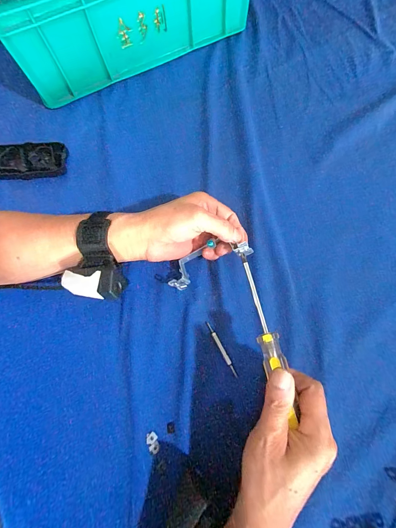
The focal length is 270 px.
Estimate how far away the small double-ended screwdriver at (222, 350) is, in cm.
32.7
